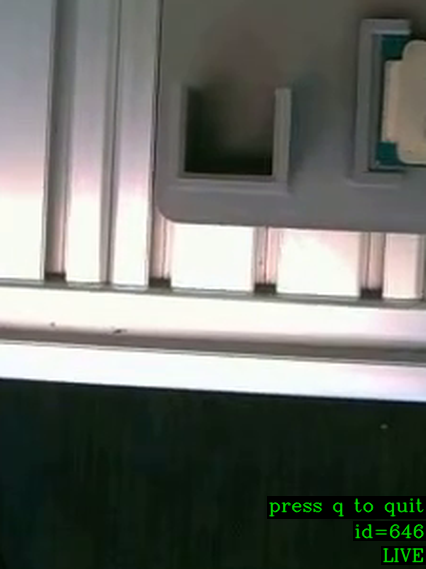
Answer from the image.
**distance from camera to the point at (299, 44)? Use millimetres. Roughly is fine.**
Looks like 265mm.

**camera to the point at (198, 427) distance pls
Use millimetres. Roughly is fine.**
Close to 1172mm.

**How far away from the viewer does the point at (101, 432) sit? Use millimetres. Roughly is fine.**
1185mm or so.

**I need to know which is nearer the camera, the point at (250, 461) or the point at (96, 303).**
The closer one is the point at (96, 303).

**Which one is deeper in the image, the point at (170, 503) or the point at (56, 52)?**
The point at (170, 503) is more distant.

